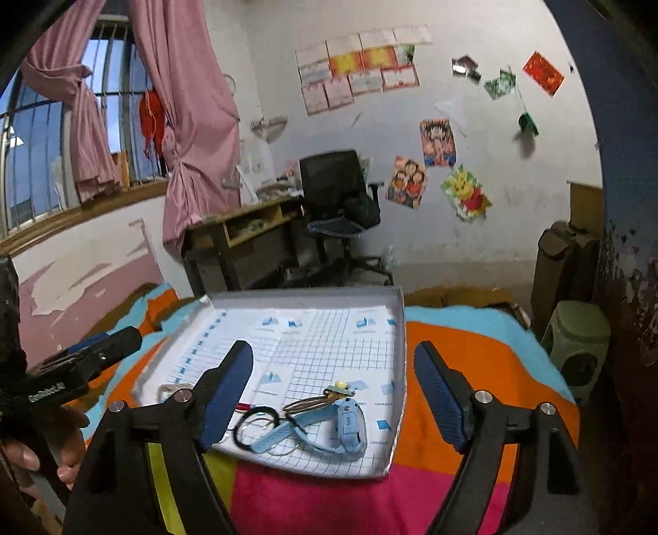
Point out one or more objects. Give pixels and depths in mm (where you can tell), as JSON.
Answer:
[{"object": "green stool", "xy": [579, 350]}, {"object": "watch", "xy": [347, 425], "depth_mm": 177}, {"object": "tray", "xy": [400, 329]}]

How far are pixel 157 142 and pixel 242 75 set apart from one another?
1160mm

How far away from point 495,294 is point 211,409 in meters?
0.525

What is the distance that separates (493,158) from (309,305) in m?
1.864

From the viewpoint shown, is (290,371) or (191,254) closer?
(290,371)

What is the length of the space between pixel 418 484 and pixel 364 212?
56.91 inches

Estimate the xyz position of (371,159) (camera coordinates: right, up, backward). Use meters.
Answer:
(0.305, 0.919, -1.783)

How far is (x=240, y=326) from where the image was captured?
1.230 ft

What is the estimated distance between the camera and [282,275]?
2149 millimetres

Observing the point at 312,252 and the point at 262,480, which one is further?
the point at 312,252

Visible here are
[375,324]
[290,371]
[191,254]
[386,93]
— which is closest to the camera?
[290,371]

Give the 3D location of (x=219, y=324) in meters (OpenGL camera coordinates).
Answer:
(-0.188, -0.078, -0.391)

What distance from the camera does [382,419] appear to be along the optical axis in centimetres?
20.8

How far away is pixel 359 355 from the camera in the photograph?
28.5cm

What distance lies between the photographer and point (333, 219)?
1.571 metres

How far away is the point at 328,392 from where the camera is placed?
0.235 meters

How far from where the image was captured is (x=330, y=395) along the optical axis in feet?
0.754

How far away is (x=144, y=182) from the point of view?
1.012m
